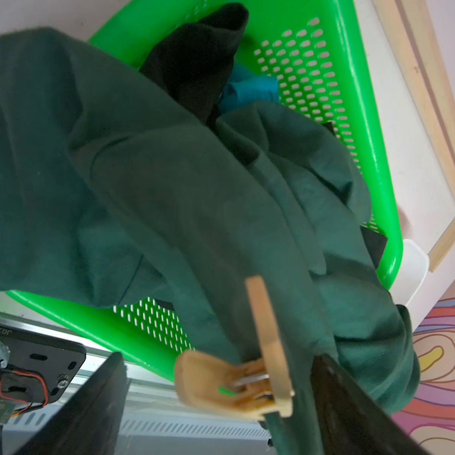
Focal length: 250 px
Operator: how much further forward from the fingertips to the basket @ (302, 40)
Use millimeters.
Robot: The basket @ (302, 40) is 163 millimeters ahead.
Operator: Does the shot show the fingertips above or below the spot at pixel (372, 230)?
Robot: The fingertips appear below the spot at pixel (372, 230) in the shot.
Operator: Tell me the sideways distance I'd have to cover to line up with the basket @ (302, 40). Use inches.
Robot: 2.5 inches right.
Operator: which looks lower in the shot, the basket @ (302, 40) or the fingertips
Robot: In the shot, the fingertips appear lower than the basket @ (302, 40).
